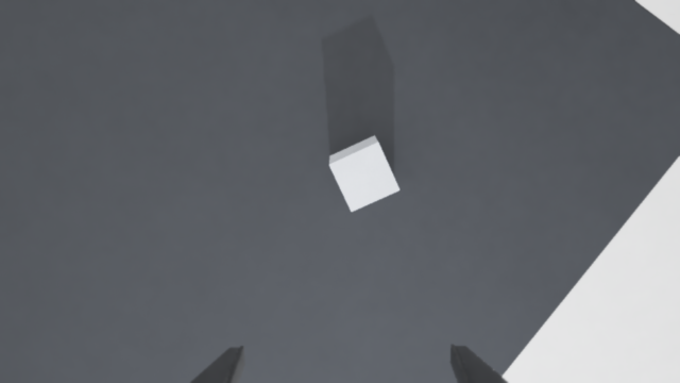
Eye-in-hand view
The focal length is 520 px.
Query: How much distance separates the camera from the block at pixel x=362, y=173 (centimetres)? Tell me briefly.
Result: The range from the camera to the block at pixel x=362, y=173 is 34.6 centimetres.
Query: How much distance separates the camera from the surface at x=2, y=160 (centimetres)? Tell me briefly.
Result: The range from the camera to the surface at x=2, y=160 is 37.9 centimetres.
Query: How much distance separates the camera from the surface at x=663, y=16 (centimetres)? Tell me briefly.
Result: The range from the camera to the surface at x=663, y=16 is 116.2 centimetres.
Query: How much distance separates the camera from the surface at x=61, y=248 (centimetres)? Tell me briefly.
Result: The range from the camera to the surface at x=61, y=248 is 39.4 centimetres.
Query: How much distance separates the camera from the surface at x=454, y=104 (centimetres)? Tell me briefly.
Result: The range from the camera to the surface at x=454, y=104 is 37.1 centimetres.
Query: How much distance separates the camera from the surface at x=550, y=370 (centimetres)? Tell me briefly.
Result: The range from the camera to the surface at x=550, y=370 is 135.7 centimetres.
